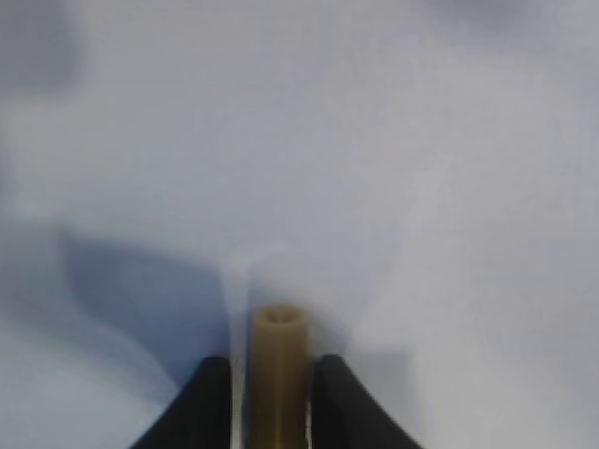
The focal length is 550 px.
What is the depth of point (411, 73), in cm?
10.6
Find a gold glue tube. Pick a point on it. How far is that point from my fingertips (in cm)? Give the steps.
Where the fingertips would meet: at (271, 394), depth ≈ 12.0 cm
Gold glue tube: at (276, 447), depth ≈ 10.8 cm
Ahead = object depth − fingertip depth = 10.8 − 12.0 = -1.2 cm
Right of the fingertips ≈ 0.1 cm
Down from the fingertips ≈ 0.7 cm
Straight-line distance = √(ahead² + right² + down²) = √((-1.2)² + 0.1² + 0.7²) = 1.4 cm
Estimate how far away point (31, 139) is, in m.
0.102
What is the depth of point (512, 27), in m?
0.105
